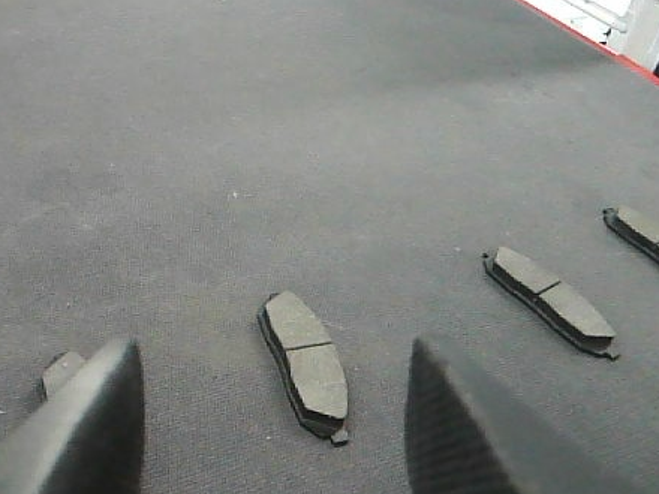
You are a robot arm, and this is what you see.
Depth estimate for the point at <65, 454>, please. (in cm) Approx. 8.8 cm
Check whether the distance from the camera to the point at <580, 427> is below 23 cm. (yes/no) No
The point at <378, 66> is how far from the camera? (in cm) Approx. 83.0 cm
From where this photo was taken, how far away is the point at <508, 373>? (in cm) Approx. 49.2 cm
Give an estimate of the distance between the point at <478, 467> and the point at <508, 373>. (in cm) Approx. 41.2 cm
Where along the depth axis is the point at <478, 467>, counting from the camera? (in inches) Approx. 3.7 in
